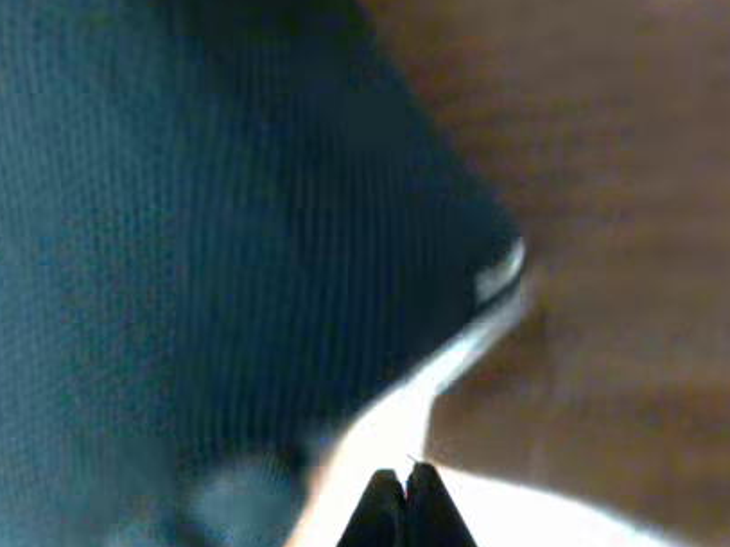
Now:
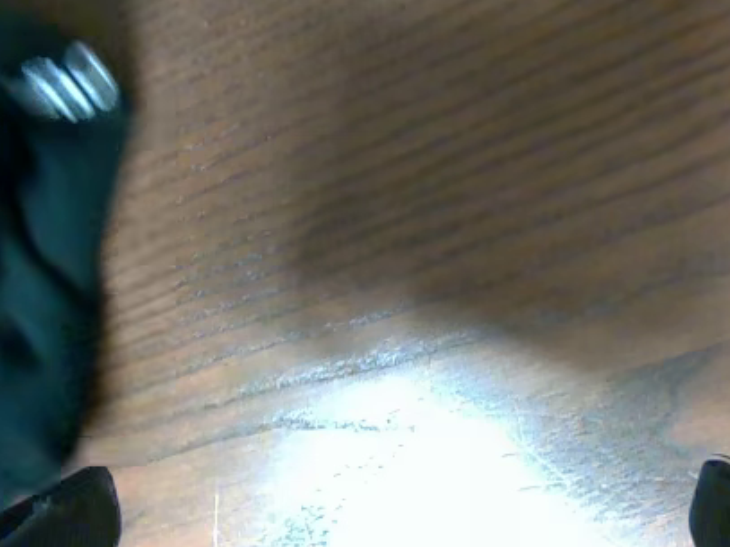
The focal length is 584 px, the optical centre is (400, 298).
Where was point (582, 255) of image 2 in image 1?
out of view
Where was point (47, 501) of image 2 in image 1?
on the gripper
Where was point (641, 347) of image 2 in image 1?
out of view
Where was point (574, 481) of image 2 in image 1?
out of view
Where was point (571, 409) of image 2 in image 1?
out of view
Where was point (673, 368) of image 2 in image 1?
out of view
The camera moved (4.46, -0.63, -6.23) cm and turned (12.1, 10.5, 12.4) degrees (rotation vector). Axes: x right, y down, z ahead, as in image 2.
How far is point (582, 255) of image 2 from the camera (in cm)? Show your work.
Match in image 1: out of view, so can't triangulate
Depth ≈ 13.5 cm
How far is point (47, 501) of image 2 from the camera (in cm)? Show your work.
Match in image 1: it moves with the camera, so can't triangulate
Depth ≈ 8.1 cm
